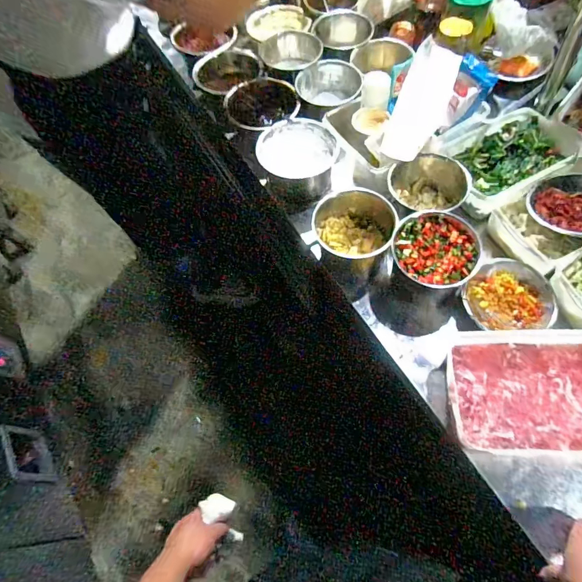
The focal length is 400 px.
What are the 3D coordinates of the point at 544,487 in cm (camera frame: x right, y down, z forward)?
(40.5, 31.1, 60.3)

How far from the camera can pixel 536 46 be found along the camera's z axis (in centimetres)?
96.0

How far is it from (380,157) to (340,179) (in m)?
0.131

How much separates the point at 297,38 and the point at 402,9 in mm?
345

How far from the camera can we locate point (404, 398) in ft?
2.346

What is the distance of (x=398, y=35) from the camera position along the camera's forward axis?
1.026 m

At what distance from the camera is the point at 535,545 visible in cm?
57.6

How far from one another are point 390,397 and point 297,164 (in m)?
0.522

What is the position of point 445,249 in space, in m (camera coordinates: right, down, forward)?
(0.290, -0.077, 0.719)

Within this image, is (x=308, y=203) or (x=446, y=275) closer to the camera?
(x=446, y=275)

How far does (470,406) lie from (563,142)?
619 millimetres

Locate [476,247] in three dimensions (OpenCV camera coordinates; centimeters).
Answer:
(34.3, -8.1, 70.0)

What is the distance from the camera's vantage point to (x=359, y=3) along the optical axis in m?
1.093

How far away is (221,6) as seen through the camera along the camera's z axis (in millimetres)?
1062

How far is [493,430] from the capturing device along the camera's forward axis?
61.5cm

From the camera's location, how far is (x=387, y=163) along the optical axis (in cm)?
79.4

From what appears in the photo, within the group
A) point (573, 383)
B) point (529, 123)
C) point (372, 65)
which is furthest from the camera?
point (372, 65)

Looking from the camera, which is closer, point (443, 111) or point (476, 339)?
point (476, 339)

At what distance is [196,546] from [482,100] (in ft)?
3.229

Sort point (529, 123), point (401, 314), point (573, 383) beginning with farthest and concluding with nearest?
point (529, 123), point (401, 314), point (573, 383)

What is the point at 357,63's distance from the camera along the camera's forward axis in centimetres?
98.2

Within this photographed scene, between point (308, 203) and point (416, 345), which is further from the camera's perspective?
point (308, 203)

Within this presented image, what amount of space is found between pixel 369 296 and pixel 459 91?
51.4 centimetres
